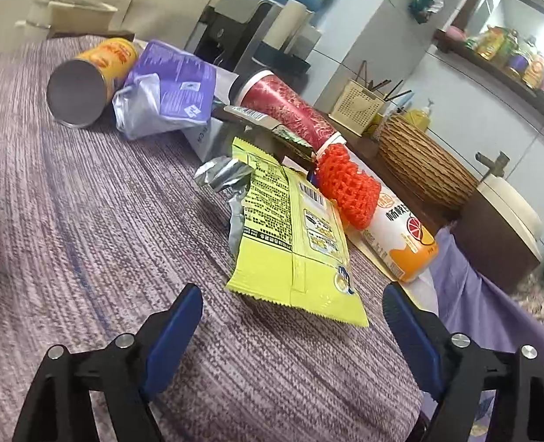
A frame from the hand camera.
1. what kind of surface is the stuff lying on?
a table covered with woven-looking cloth
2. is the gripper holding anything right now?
No, the jaws are open and nothing is gripped between them.
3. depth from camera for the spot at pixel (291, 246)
14.8 cm.
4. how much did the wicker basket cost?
can't tell from the photo
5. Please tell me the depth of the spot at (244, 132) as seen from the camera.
23.8 cm.
